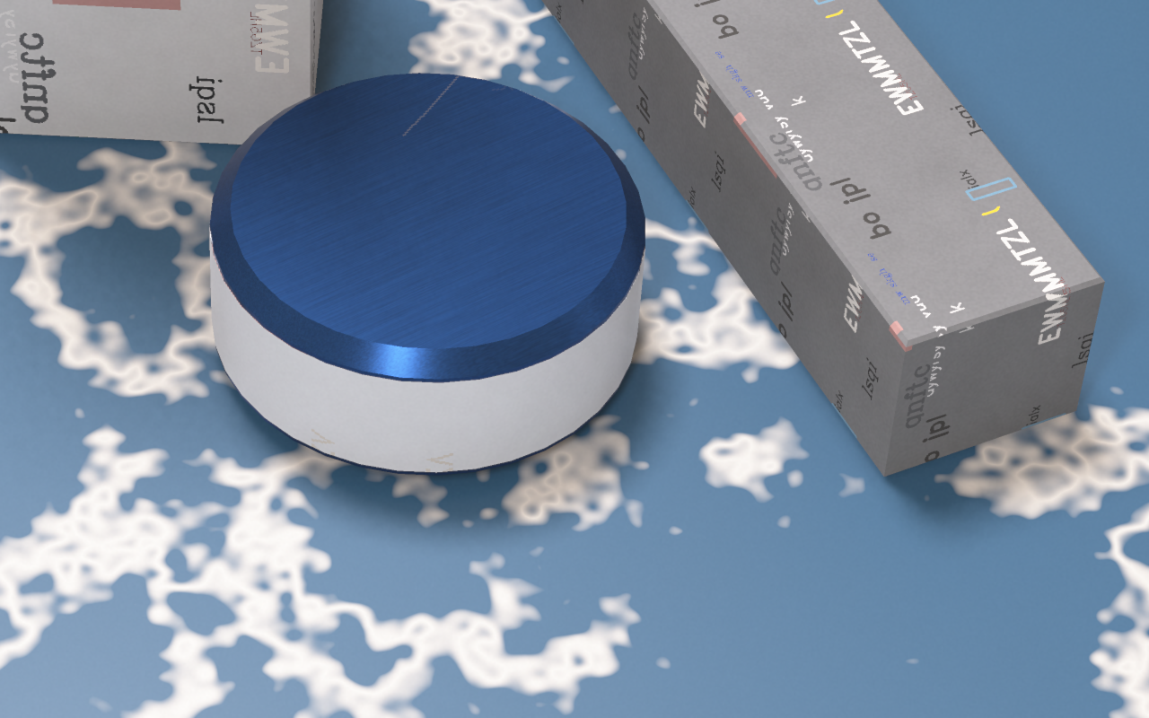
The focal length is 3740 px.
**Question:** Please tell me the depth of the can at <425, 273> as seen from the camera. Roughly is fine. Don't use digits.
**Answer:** Seventy-one centimetres.

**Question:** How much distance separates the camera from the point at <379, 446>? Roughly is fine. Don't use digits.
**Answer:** Seventy-two centimetres.

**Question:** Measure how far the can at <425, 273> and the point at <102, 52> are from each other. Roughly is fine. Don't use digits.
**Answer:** Ten centimetres.

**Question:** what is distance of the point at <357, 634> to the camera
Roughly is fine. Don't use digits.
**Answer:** Seventy centimetres.

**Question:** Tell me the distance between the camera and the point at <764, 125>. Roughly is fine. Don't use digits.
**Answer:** Seventy-four centimetres.

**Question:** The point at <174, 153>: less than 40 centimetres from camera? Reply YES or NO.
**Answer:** NO.

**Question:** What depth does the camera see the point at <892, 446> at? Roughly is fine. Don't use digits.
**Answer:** Seventy-two centimetres.

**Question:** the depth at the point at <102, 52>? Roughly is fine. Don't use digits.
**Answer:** Seventy-seven centimetres.

